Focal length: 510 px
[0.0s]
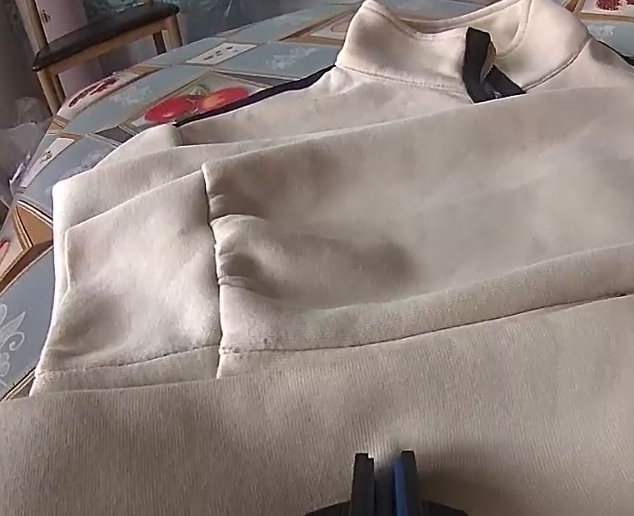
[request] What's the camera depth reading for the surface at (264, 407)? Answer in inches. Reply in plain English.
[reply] The camera is 5.1 inches from the surface at (264, 407).
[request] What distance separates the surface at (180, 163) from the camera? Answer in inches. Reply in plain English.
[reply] It's about 10.4 inches away.
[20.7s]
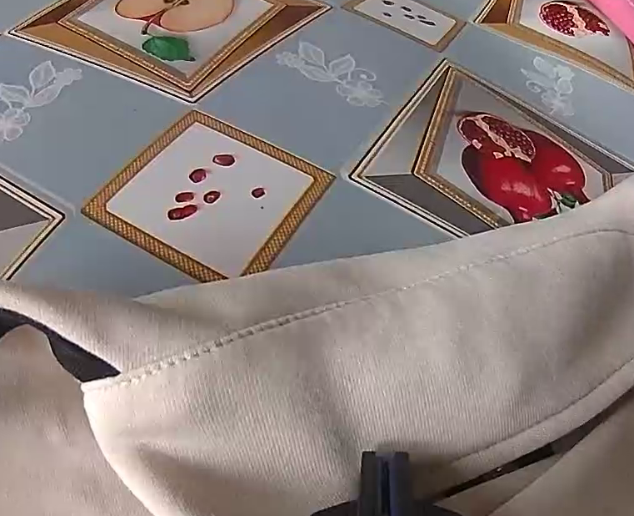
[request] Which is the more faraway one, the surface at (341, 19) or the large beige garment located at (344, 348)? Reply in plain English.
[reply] The surface at (341, 19) is the more distant one.
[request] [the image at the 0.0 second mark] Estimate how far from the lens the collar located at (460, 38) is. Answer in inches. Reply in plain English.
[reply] That's 12.3 inches.
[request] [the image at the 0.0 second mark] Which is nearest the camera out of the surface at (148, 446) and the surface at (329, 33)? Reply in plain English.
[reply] The surface at (148, 446) is closer to the camera.
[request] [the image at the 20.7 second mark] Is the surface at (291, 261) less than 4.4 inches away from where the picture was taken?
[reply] no
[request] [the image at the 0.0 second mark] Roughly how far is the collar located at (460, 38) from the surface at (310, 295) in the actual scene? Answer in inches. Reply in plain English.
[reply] That's roughly 9.3 inches.
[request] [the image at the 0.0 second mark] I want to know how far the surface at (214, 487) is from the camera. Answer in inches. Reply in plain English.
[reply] 4.4 inches, roughly.
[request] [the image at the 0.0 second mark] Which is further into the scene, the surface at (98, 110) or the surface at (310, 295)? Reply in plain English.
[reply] I think the surface at (98, 110).
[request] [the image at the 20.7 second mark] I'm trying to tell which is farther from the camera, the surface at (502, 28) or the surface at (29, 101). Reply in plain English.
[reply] The surface at (502, 28) lies farther out.
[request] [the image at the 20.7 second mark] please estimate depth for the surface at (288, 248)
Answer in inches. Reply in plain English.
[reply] Looks like 6.7 inches.
